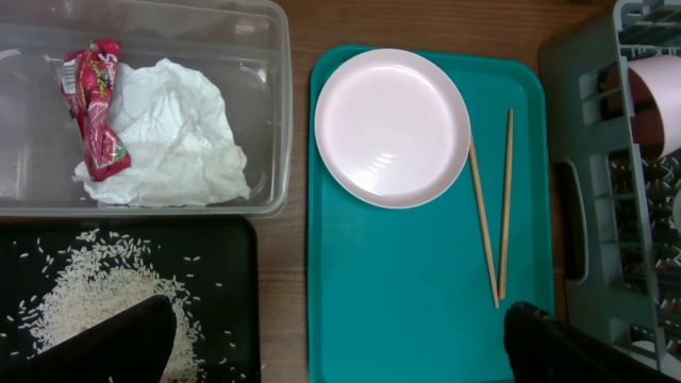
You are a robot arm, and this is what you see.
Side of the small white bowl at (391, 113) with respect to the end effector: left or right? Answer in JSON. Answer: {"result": "right"}
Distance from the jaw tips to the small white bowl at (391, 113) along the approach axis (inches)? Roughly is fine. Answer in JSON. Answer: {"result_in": 14}
